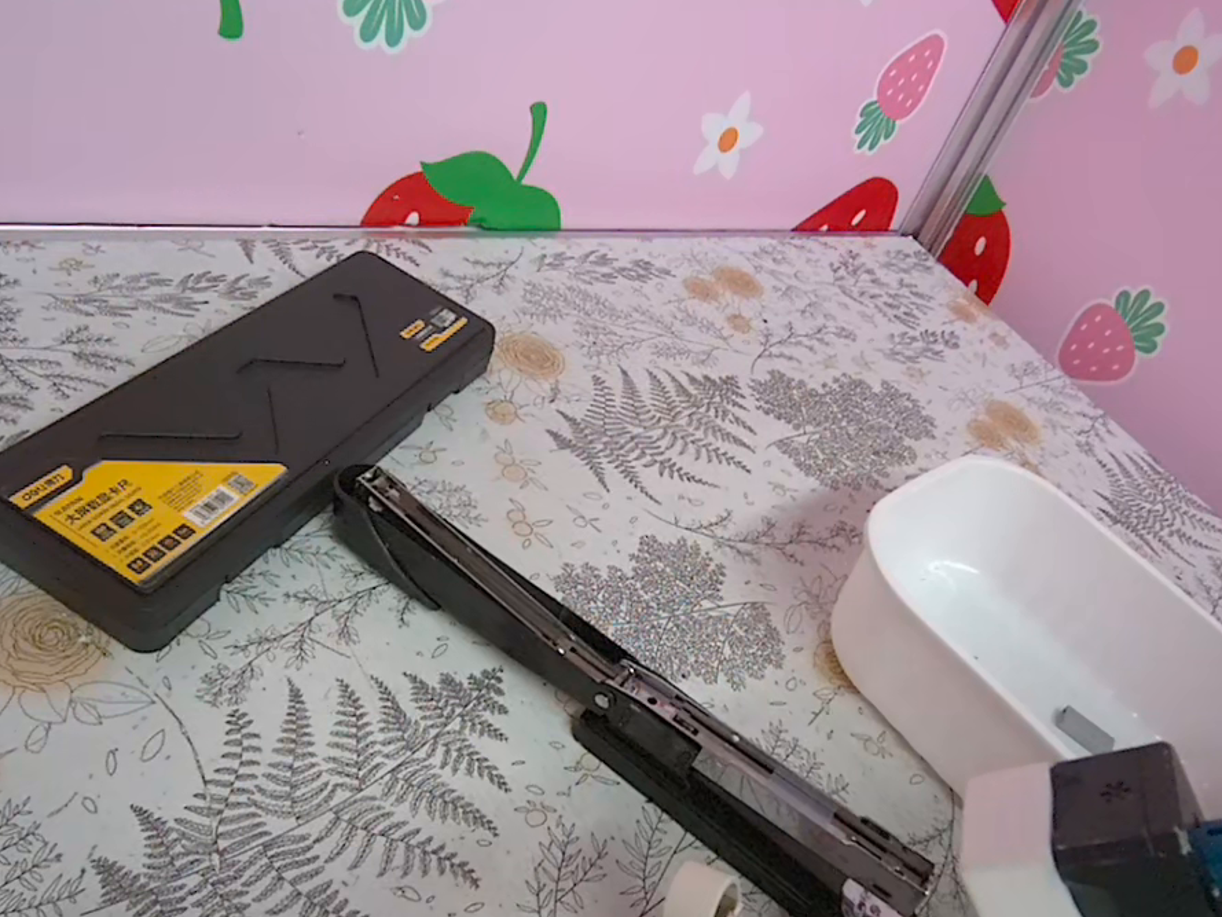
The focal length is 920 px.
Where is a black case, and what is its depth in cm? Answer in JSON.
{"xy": [314, 381], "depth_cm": 42.2}
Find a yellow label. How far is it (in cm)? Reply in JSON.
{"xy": [139, 513], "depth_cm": 34.4}
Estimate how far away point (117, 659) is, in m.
0.334
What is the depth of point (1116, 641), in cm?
48.4
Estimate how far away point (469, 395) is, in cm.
49.4
